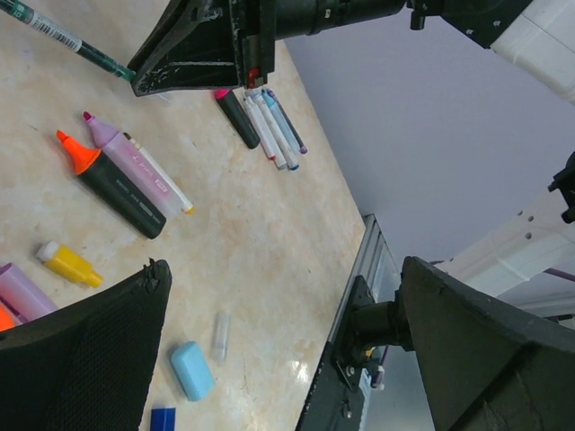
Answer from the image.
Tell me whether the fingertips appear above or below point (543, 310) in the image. above
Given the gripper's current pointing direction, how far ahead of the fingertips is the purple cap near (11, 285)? 0.019 m
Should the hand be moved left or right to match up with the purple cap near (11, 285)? left
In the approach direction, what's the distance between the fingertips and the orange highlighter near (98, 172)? 0.114 m
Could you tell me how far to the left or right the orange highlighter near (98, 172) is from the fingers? left: 0.132 m
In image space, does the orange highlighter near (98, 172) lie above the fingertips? yes
